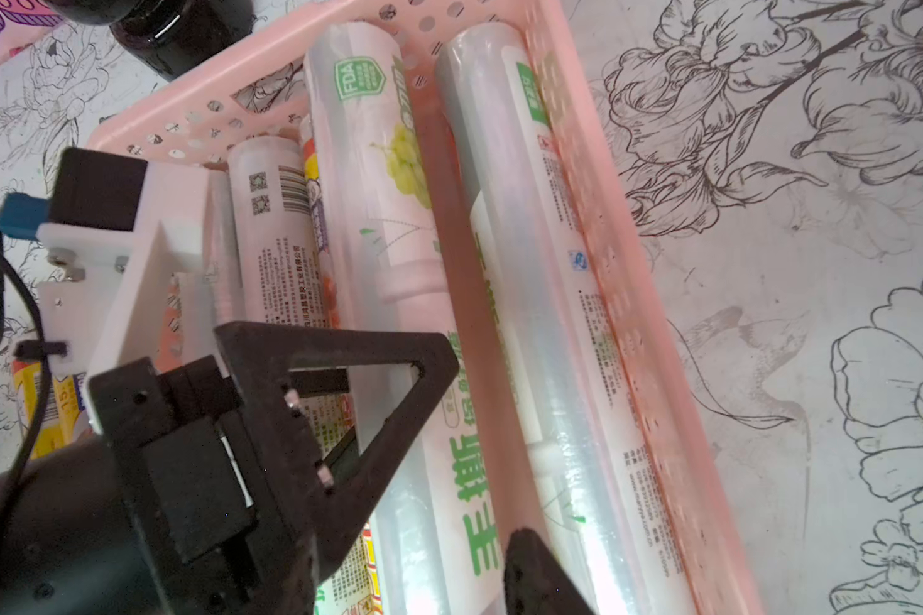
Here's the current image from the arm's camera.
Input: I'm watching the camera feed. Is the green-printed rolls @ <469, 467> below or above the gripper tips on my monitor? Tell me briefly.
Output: In the picture, the green-printed rolls @ <469, 467> is above the gripper tips.
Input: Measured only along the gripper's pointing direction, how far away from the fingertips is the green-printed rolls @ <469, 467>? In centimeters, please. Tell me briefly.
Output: Roughly 5.1 centimetres ahead of the tips.
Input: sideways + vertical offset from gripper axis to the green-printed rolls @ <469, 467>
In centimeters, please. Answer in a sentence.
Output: You'd move 1.9 centimetres right and 2.6 centimetres down.
